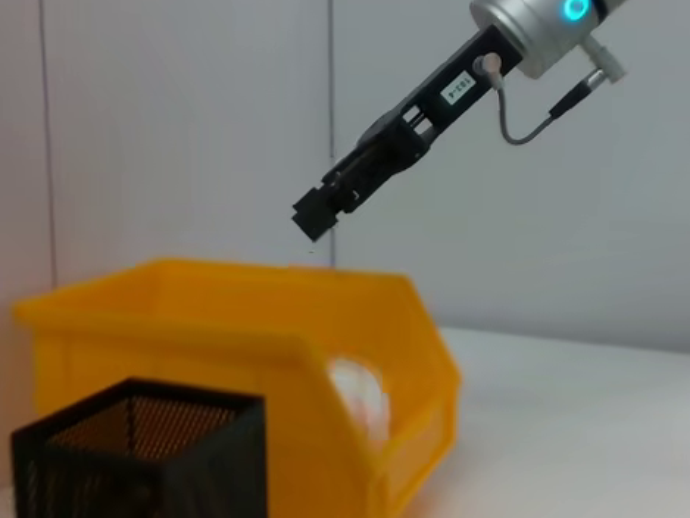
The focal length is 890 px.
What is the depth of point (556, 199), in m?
0.842
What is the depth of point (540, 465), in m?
0.559
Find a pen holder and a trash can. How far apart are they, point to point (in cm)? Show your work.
Pen holder: at (139, 459), depth ≈ 31.4 cm
Trash can: at (233, 328), depth ≈ 44.3 cm
Difference across the image ≈ 3.1 cm
Depth difference = 44.3 - 31.4 = 12.9 cm
Distance = sqrt(difference across the image^2 + depth difference^2) = sqrt(3.1^2 + 12.9^2) = 13.3 cm
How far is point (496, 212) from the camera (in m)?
0.866
